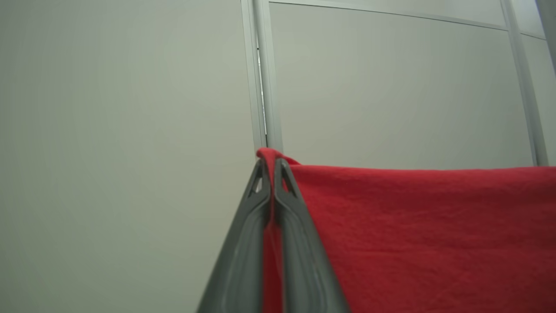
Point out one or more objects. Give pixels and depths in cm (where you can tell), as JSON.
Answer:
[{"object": "vertical metal strip", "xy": [266, 78], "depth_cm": 55.7}, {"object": "garment", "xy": [413, 225]}, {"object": "pale panelled wall", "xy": [382, 87], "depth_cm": 61.7}]

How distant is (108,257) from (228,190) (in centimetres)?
26.9

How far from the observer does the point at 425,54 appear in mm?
658

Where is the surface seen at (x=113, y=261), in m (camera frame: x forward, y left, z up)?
(0.419, 0.330, -0.224)

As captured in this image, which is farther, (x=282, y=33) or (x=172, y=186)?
(x=282, y=33)

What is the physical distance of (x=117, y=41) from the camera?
48.3 centimetres

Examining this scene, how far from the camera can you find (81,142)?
1.419 feet

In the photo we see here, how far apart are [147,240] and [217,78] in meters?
0.396

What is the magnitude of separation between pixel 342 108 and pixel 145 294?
62.9 centimetres

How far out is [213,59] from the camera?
0.530m

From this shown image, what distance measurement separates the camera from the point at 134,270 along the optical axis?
0.426 metres

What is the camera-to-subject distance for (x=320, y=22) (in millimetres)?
597

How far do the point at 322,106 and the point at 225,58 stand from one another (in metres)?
0.282

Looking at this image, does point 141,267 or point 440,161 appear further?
point 440,161

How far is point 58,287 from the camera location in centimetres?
39.1

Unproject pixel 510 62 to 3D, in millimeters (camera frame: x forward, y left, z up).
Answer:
(734, -862, 327)

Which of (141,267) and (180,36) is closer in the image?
(141,267)

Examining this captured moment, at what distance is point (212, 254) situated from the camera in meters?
0.464
